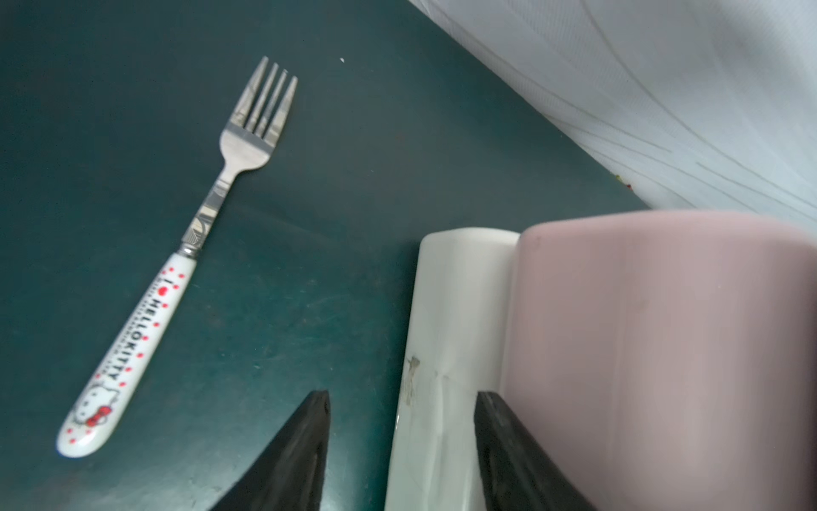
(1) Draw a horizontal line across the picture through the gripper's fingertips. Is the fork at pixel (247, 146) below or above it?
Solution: Above
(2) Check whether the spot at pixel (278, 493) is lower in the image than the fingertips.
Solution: Yes
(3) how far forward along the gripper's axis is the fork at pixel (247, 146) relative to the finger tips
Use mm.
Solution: 100 millimetres
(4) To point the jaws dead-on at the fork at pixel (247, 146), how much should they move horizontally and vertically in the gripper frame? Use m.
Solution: Left: 0.085 metres, then up: 0.065 metres
